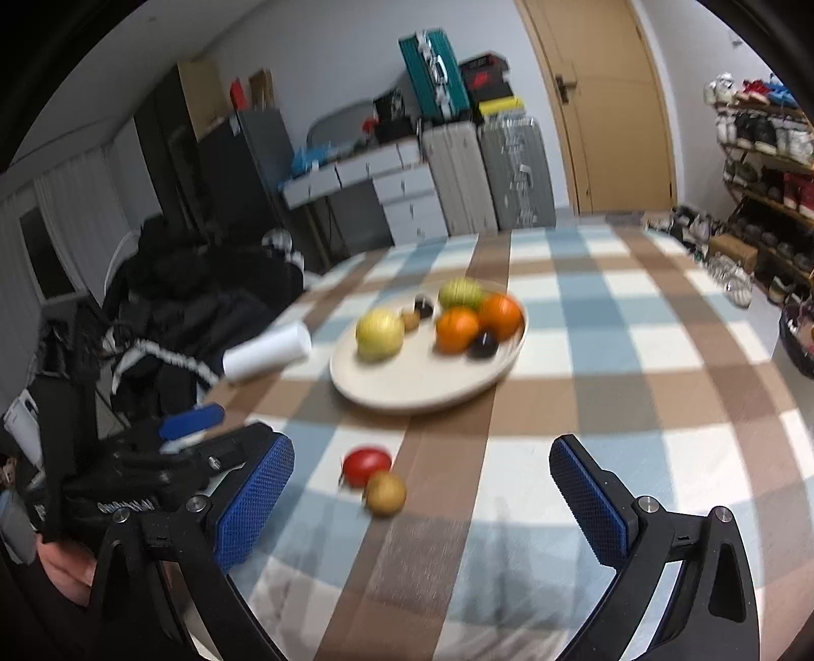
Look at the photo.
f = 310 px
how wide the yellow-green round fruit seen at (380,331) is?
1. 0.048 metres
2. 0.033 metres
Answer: 1. 0.048 metres
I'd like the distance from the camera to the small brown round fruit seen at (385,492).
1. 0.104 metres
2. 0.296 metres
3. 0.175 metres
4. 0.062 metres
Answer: 3. 0.175 metres
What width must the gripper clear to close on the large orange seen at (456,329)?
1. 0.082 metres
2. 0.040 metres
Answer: 2. 0.040 metres
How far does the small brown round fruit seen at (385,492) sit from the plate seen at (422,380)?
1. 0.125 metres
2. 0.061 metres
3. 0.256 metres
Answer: 1. 0.125 metres
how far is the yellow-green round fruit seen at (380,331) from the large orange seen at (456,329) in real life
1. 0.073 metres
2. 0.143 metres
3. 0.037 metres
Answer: 1. 0.073 metres
